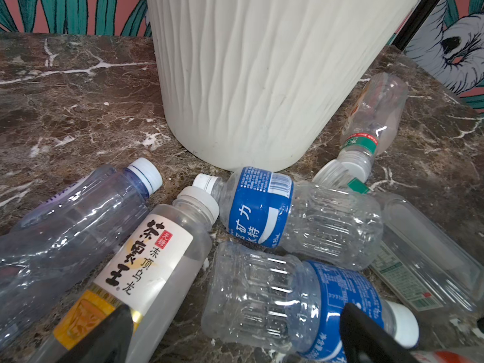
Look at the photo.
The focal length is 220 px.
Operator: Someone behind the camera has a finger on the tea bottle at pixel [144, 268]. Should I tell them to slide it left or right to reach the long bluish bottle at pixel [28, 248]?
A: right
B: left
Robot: B
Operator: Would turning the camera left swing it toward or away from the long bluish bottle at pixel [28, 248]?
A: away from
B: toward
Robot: B
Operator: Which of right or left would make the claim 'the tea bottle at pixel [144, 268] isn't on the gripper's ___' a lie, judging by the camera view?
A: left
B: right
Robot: A
